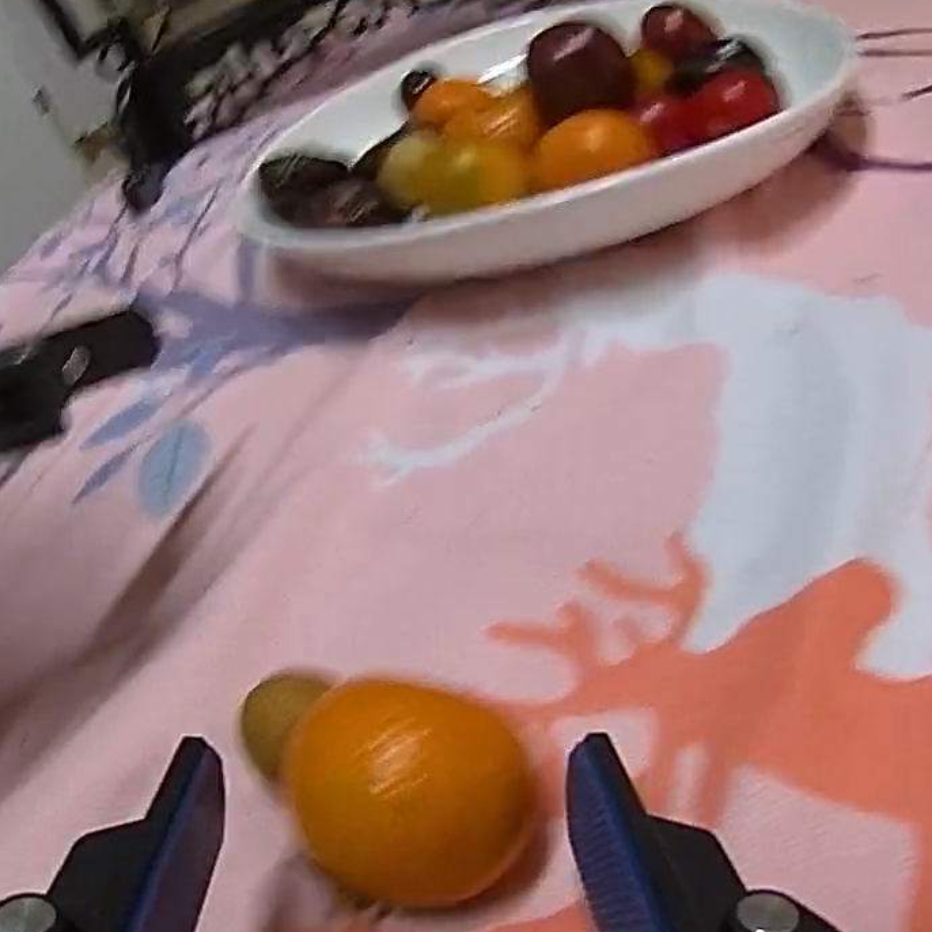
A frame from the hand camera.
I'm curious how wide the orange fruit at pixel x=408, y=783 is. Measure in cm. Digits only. 4.0
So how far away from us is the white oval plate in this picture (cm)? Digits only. 26.3
